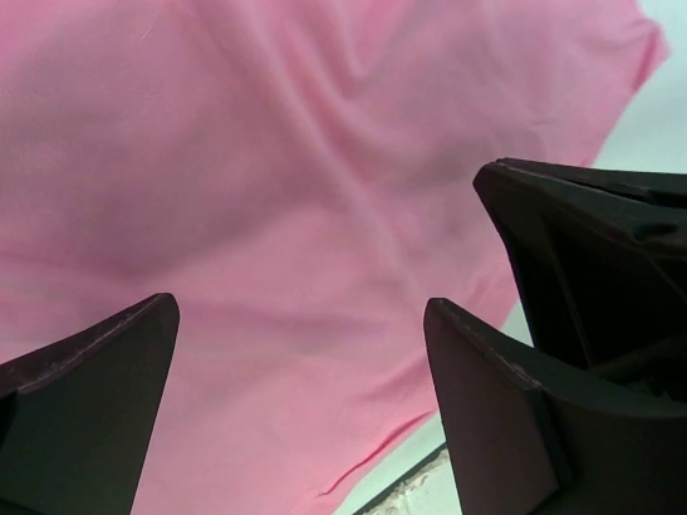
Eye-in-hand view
[request] Estimate the camera's range to the surface at (368,266).
[reply] About 24 centimetres
[request] What's the camera depth reading for the surface at (138,74)?
[reply] About 16 centimetres
[request] For this image, determine the depth of the surface at (269,141).
[reply] About 19 centimetres
[request] The surface at (359,307) farther than the surface at (40,498) by?
[reply] About 17 centimetres
[request] Identify whichever of the surface at (683,28) and the surface at (107,361) lies farther from the camera.
[reply] The surface at (683,28)
[request] If you stretched a string from the surface at (368,266) straight to the surface at (107,361), how long would it be?
[reply] About 16 centimetres
